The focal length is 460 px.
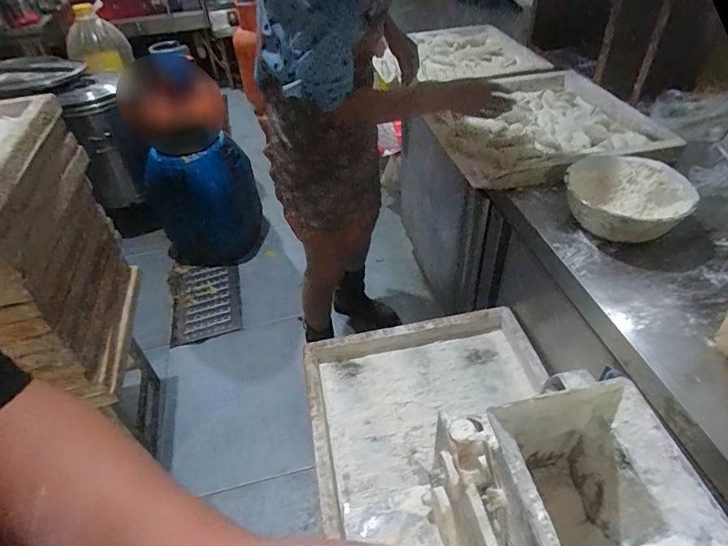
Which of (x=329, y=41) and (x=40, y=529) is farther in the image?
(x=329, y=41)

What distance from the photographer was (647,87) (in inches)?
43.21

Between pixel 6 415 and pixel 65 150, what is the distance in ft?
3.46

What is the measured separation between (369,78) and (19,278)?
0.89m

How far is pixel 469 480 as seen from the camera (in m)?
0.43

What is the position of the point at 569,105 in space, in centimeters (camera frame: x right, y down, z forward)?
(52.3, -42.6, 117.0)

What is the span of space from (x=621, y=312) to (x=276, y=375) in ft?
4.03

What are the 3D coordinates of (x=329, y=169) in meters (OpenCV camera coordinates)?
(-0.090, -0.269, 1.199)

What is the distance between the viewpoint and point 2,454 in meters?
0.23

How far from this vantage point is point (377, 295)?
2.18 meters

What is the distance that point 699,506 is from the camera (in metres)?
0.29

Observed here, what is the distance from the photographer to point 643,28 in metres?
1.06

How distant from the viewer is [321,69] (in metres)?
0.94

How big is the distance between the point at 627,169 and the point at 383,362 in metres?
0.59

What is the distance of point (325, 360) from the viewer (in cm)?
100.7

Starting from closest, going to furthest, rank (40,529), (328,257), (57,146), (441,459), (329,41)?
1. (40,529)
2. (441,459)
3. (329,41)
4. (57,146)
5. (328,257)

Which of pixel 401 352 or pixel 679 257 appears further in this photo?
pixel 401 352

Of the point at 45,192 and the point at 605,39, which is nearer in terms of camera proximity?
the point at 45,192

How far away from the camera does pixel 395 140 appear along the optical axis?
7.038 ft

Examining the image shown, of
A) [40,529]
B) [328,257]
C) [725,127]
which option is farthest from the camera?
[328,257]

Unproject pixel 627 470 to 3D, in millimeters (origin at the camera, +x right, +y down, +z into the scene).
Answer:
(193, 145, 337)

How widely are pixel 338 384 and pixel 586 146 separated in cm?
74.7

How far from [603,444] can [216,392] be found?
1.52m
